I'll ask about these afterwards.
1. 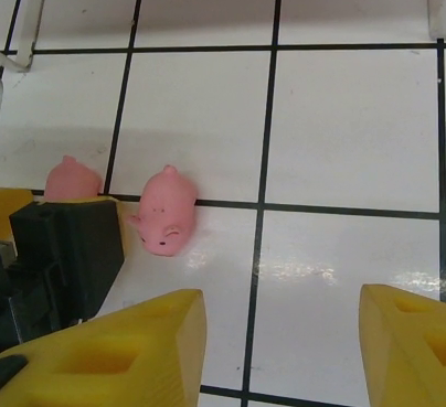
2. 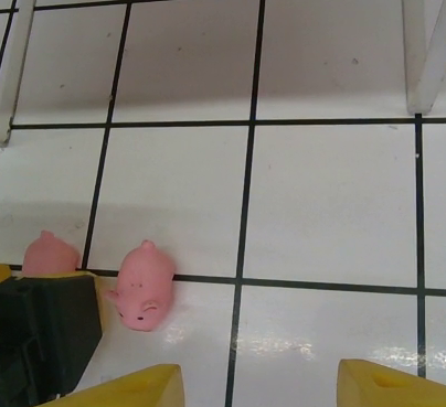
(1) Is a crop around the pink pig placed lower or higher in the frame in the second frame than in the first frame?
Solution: lower
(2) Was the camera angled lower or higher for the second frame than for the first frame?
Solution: higher
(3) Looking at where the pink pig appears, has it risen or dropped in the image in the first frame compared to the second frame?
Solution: risen
